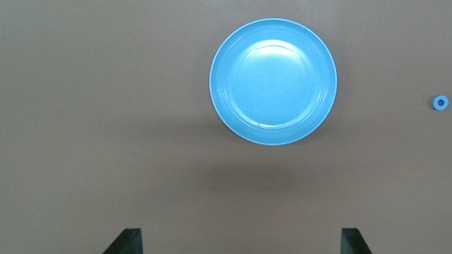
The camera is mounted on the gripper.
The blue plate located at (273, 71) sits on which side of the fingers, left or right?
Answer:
right
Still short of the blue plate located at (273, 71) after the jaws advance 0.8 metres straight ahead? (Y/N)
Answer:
N
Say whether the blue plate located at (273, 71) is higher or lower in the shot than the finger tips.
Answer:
higher
